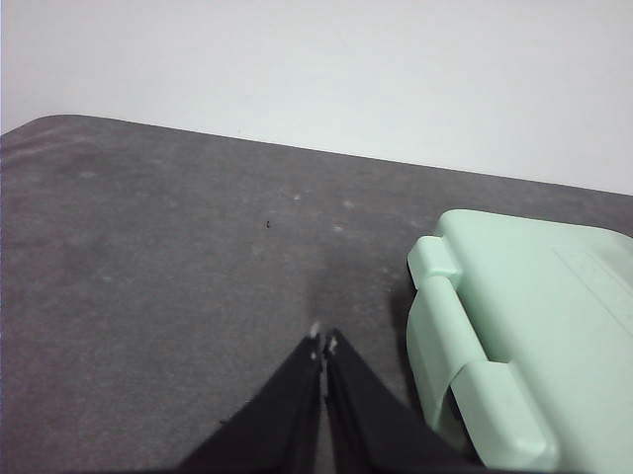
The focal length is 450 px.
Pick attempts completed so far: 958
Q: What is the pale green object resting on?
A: A dark, flat surface
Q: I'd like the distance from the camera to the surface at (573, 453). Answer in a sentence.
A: The depth is 172 millimetres.
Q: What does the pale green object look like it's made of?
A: It seems to be made of smooth, hard plastic.
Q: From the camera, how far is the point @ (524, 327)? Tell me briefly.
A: 231 millimetres, roughly.
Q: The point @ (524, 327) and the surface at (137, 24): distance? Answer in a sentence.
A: It's about 612 millimetres.
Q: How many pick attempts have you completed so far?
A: 958 pick attempts
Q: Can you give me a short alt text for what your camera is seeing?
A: A pale green object with rounded edges sits at the right of a dark, mostly empty surface against a plain light background.
